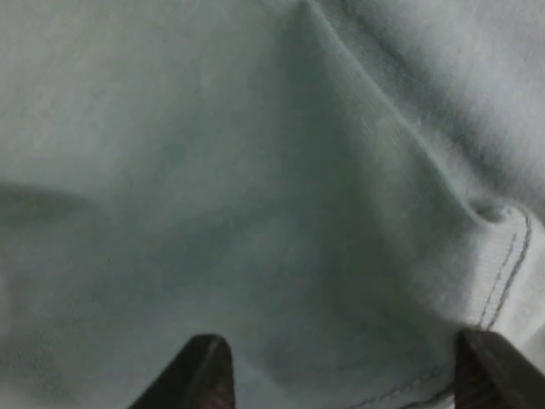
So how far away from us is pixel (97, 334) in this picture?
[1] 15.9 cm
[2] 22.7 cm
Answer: 1
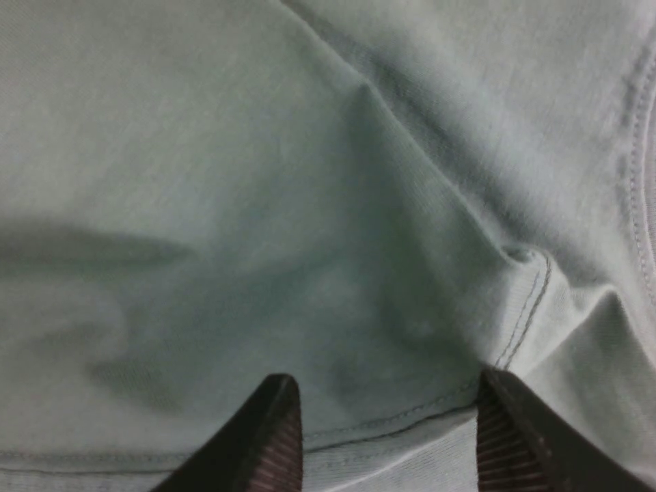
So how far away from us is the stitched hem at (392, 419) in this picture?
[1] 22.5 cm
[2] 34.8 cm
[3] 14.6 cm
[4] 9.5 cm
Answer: 3
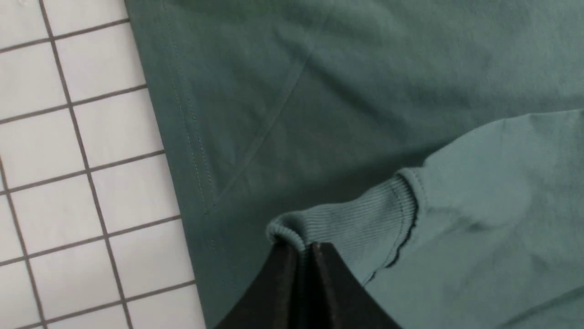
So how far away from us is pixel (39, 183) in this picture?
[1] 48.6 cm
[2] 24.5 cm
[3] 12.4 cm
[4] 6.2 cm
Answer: 2
